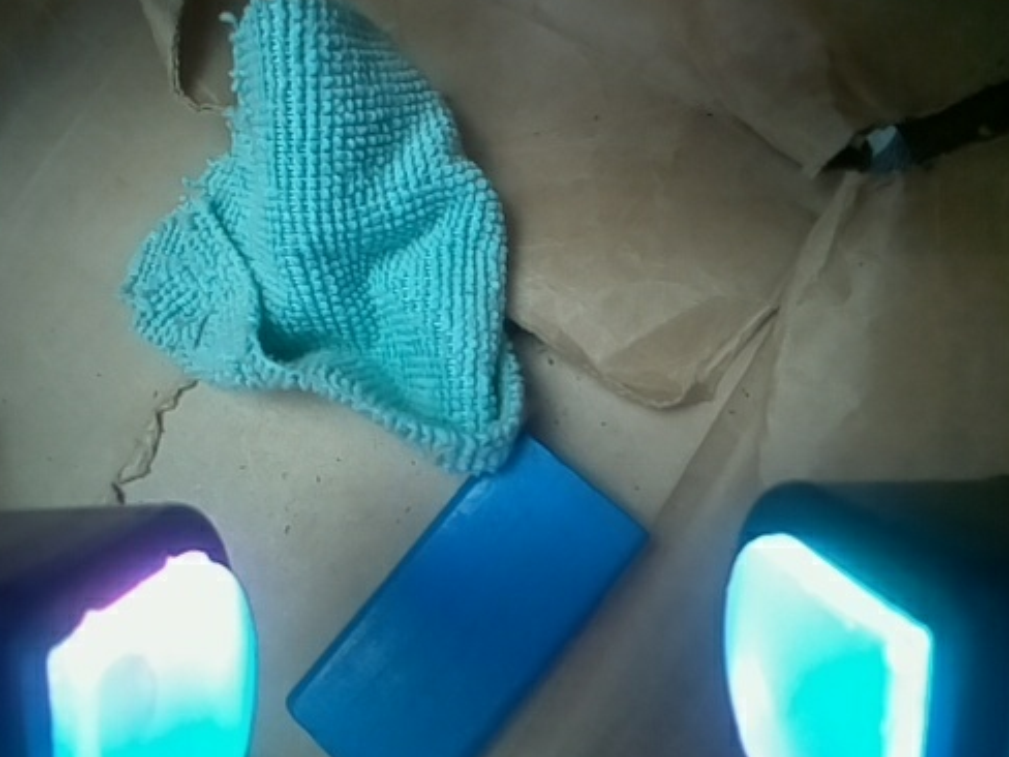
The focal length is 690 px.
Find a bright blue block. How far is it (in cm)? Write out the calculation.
Position in the image: (520, 559)
Edge pixels: (397, 569), (533, 683)
Span in pixels = sqrt((533 - 397)^2 + (683 - 569)^2) = 177 px
Physical span: about 2.8 cm
Distance = focal length * physical span / span in pixels = 690 * 2.8 / 177 = 10.9 cm
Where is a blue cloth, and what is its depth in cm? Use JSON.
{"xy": [329, 263], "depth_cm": 11.5}
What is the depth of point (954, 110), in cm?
11.6
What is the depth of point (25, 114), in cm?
15.7
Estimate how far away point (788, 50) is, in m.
0.124
